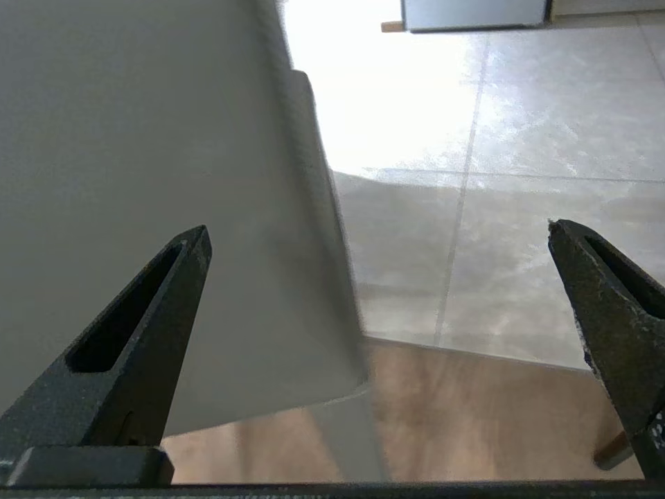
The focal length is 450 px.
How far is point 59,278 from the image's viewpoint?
0.168 m

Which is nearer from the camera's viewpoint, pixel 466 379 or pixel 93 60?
pixel 93 60

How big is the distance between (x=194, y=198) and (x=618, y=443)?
72.1 cm

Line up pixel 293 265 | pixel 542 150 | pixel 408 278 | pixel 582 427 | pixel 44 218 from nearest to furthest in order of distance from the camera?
pixel 44 218, pixel 293 265, pixel 582 427, pixel 408 278, pixel 542 150

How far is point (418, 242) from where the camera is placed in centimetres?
109.8

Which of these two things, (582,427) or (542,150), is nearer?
(582,427)

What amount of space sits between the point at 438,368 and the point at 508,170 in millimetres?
666

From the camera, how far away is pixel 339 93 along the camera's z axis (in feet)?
5.779

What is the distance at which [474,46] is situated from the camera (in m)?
1.881

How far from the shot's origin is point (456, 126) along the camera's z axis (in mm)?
1453

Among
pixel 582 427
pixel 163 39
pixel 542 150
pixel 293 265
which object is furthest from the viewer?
pixel 542 150

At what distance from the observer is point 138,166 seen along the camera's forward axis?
5.57 inches

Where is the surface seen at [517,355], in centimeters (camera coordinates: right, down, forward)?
(34.9, 20.2, 83.7)

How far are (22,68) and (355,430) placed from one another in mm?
270

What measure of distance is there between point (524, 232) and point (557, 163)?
30.5 cm

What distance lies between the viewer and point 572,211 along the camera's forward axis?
3.554 ft

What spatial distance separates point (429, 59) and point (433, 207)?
0.975 meters

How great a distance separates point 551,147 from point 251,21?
53.72 inches

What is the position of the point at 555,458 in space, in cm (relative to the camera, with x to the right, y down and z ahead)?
(35.6, 33.4, 69.9)

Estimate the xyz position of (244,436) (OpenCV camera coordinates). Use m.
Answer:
(-0.160, 0.341, 0.817)

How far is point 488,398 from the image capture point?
787 mm

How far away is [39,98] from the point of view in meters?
0.123

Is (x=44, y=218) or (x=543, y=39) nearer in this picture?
(x=44, y=218)
